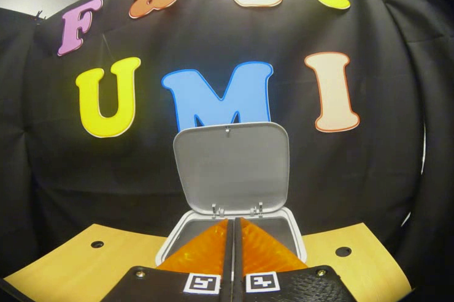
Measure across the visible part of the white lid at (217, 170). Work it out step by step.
True span ~ 18.5 cm
Opposite edges: (179, 173), (289, 165)
Span in the image = sqrt((289 - 179)**2 + (173 - 165)**2) = 110 px
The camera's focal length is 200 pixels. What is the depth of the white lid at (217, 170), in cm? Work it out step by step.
Depth = focal length * true span / span in the image = 200 * 18.5 / 110 = 33.6 cm
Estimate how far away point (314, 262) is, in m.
0.419
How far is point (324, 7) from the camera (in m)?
0.515
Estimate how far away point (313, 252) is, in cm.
46.7
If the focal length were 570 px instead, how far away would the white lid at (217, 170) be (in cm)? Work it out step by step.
Depth = focal length * true span / span in the image = 570 * 18.5 / 110 = 95.9 cm
